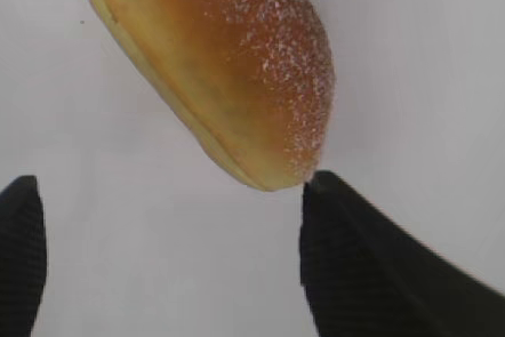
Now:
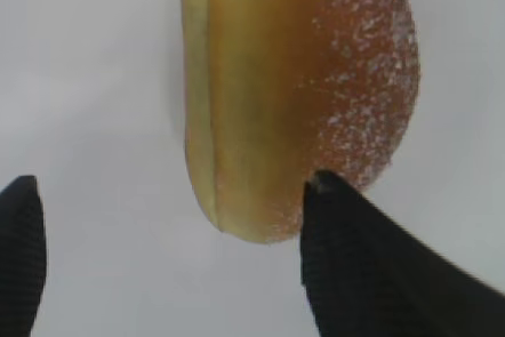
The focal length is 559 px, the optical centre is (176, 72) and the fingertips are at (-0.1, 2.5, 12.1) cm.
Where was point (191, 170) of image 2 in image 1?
[218, 160]
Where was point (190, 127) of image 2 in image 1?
[192, 130]
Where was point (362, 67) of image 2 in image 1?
[258, 20]
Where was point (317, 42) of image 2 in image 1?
[218, 26]
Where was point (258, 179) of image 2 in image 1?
[254, 139]
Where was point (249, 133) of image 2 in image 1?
[224, 110]
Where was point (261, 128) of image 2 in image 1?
[227, 102]
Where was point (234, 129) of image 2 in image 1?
[214, 114]
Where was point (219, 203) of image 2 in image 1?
[247, 171]
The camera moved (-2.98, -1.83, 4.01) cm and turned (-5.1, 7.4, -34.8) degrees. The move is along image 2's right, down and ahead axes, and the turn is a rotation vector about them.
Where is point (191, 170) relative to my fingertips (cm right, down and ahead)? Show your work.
In image 1: (218, 160)
Lens distortion: small
With the camera's turn undone = (218, 160) rotated by (5.1, -7.4, 34.8) degrees = (107, 100)
Disparity in x = 107 − 191 = -84 px
Pixels from centre = 107 − 176 = -69 px
Depth = (focal length × move right − pixels from centre × move ahead) ÷ disparity = (559 × (-2.98) − (-69) × 4.01) ÷ (-84) = (-1665.82 − (-276.69)) ÷ (-84) = -1389.13 ÷ (-84) = 16.5 cm
Right of the camera = (x − centre x) × depth ÷ focal length = (191 − 176) × 16.5 ÷ 559 = 0.4 cm
Down from the camera = (y − centre y) × depth ÷ focal length = (170 − 72) × 16.5 ÷ 559 = 2.9 cm
Offset = (right, down, depth) − fingertips = (0.4, 2.9, 16.5) − (-0.1, 2.5, 12.1) = (0.5, 0.4, 4.4) cm
Would closing now pinch that exact spot? no
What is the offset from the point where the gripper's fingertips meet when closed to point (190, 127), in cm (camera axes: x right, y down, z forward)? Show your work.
In image 1: (192, 130)
Lens distortion: small
With the camera's turn undone = (192, 130) rotated by (5.1, -7.4, 34.8) degrees = (103, 61)
Disparity in x = 103 − 190 = -87 px
Pixels from centre = 103 − 176 = -73 px
Depth = (focal length × move right − pixels from centre × move ahead) ÷ disparity = (559 × (-2.98) − (-73) × 4.01) ÷ (-87) = (-1665.82 − (-292.73)) ÷ (-87) = -1373.09 ÷ (-87) = 15.8 cm
Right of the camera = (x − centre x) × depth ÷ focal length = (190 − 176) × 15.8 ÷ 559 = 0.4 cm
Down from the camera = (y − centre y) × depth ÷ focal length = (127 − 72) × 15.8 ÷ 559 = 1.6 cm
Offset = (right, down, depth) − fingertips = (0.4, 1.6, 15.8) − (-0.1, 2.5, 12.1) = (0.5, -0.9, 3.7) cm
Would closing now pinch that exact spot? no
